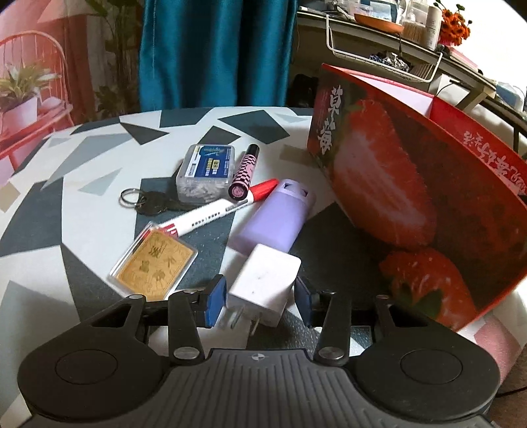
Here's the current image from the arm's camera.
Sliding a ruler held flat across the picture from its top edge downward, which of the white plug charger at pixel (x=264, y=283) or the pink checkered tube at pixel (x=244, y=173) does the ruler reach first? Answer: the pink checkered tube
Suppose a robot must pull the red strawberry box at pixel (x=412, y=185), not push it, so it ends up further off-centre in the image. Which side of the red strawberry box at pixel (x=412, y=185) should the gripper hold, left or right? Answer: right
